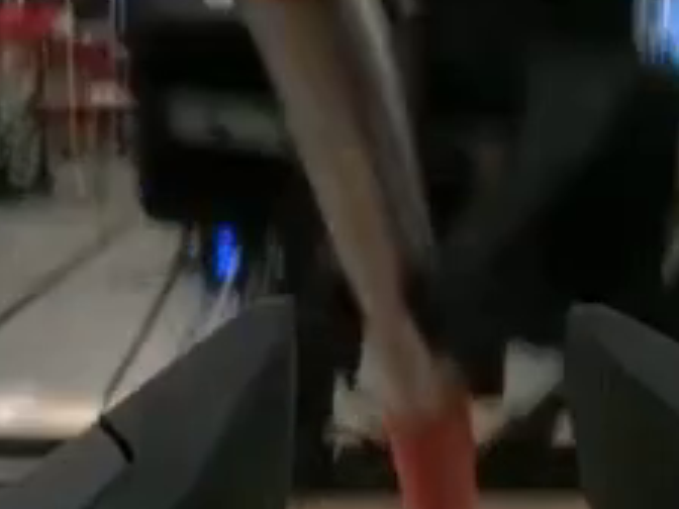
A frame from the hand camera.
Prompt: Work out how far the surface at [610, 89] is from the camera's viewpoint. Reply in plain English.
Response: The surface at [610, 89] sits 7.6 in from the camera.

Prompt: Find the distance between the surface at [453, 352] and the camera. Reply in plain English.
Response: Seen from the camera, the surface at [453, 352] lies at a depth of 6.0 in.

Prompt: If I drew a straight line from the surface at [328, 483] to the surface at [453, 352], how long would it be? Reply in plain English.
Response: The actual distance between the surface at [328, 483] and the surface at [453, 352] is close to 23.4 in.

Prompt: From where this photo was taken, how far away is the surface at [7, 443]? Reply in plain English.
Response: From the viewpoint of this photo, the surface at [7, 443] is 30.9 in away.

Prompt: For my depth test, please say which of the surface at [231, 455] and the surface at [328, 483] is the farther object. Reply in plain English.
Response: Between the surface at [231, 455] and the surface at [328, 483], the more distant from the lens is the surface at [328, 483].

Prompt: What's the depth to the surface at [46, 43]? Reply in plain English.
Response: The surface at [46, 43] is at a depth of 185.5 in.

Prompt: Can you tell how far the surface at [150, 413] is from the camera? Reply in plain English.
Response: Looking through the camera, the surface at [150, 413] is about 3.0 in away.

Prompt: The surface at [231, 455] to the surface at [610, 89], how far? Reply in plain English.
Response: The direct distance between the surface at [231, 455] and the surface at [610, 89] works out to 5.6 in.

